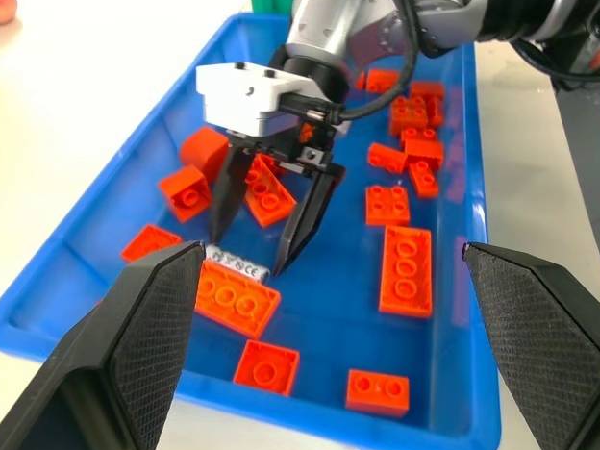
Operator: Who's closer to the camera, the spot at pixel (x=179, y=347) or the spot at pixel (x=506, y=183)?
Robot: The spot at pixel (x=179, y=347)
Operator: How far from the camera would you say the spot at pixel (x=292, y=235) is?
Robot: Roughly 221 mm
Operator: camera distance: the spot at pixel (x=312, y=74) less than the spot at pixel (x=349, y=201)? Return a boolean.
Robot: True
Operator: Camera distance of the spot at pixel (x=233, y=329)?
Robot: Roughly 213 mm
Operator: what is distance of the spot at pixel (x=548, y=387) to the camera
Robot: Roughly 67 mm
